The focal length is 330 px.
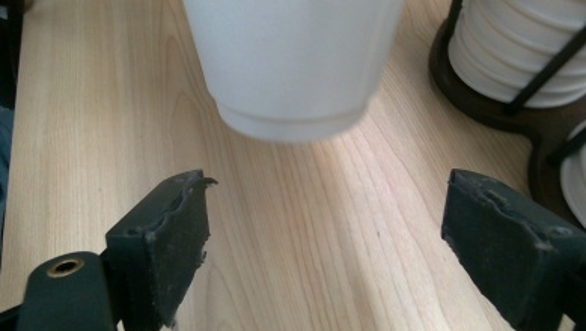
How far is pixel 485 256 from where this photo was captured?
0.077 metres

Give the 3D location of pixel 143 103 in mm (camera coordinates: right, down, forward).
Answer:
(-107, -45, 236)

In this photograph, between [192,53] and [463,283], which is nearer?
[463,283]

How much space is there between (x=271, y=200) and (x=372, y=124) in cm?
8.1

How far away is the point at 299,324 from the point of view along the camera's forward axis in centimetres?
16.5

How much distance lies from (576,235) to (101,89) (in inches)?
11.01

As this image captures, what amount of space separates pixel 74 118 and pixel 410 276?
0.248 m

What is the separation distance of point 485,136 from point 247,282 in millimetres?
166

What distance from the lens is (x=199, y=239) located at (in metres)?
0.089

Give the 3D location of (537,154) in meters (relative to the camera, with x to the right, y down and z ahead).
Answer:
(0.138, -0.006, 0.181)

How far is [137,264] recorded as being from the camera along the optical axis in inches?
2.56

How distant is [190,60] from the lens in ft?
0.818

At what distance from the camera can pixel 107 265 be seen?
0.066m

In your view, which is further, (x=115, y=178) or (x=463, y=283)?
(x=115, y=178)

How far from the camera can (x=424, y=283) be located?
0.547ft

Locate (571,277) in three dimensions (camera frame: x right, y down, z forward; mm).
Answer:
(54, 22, 62)

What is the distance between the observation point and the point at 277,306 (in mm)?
169

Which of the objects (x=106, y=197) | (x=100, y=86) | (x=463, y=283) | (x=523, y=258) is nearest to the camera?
(x=523, y=258)

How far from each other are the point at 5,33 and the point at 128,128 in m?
0.184

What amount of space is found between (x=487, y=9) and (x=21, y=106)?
316 mm

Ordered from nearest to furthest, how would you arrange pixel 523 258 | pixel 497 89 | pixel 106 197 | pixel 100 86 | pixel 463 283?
pixel 523 258
pixel 463 283
pixel 497 89
pixel 106 197
pixel 100 86

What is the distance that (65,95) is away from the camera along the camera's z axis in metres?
0.248

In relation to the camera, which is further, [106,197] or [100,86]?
[100,86]
